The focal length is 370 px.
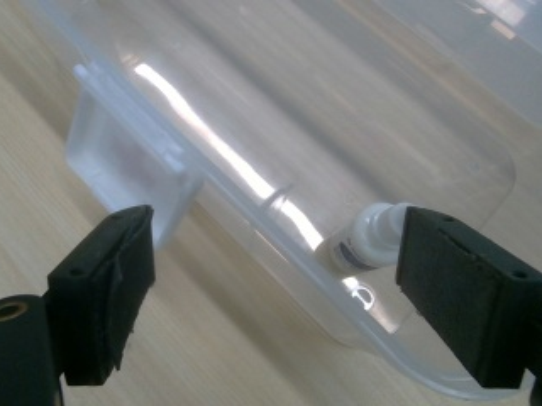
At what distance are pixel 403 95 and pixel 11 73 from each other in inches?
10.78

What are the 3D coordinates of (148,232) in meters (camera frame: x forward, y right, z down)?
(0.091, -0.031, 0.007)

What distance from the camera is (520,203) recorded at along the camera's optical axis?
25.3cm

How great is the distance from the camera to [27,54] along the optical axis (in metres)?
0.24

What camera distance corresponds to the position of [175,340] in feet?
0.67

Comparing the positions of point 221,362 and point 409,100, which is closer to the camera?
point 221,362

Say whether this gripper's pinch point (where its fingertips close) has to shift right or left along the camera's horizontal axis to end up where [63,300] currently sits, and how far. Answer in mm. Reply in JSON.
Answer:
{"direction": "left", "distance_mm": 37}

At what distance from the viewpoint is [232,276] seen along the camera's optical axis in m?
0.22

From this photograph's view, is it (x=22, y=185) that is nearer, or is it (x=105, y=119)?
(x=105, y=119)

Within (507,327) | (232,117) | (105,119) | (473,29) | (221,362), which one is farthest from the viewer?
(473,29)

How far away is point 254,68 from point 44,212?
0.17m

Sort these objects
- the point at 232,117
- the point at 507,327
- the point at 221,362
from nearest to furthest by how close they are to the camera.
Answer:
1. the point at 507,327
2. the point at 221,362
3. the point at 232,117

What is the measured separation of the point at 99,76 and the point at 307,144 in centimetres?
14.3

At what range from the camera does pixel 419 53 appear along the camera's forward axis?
27.6 cm

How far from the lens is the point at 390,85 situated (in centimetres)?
26.7

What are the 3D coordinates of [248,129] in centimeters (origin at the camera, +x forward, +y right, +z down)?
(24.6, -1.6, -4.9)

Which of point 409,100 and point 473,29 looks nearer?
point 409,100

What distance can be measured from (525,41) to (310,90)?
170 mm

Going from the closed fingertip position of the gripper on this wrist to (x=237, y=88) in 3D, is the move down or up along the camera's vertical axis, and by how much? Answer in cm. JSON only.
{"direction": "up", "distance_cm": 8.5}

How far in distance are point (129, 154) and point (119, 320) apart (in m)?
0.10

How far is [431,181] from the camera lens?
0.820 ft

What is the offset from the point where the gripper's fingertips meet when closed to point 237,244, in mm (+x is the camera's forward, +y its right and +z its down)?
(112, -20, 19)

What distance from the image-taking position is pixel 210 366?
0.20 meters

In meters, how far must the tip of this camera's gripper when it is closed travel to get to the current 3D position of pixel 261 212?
0.12

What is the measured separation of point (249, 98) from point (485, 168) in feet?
0.54

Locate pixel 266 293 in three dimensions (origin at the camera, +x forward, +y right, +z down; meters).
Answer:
(0.218, -0.003, 0.054)

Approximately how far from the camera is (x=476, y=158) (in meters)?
0.26
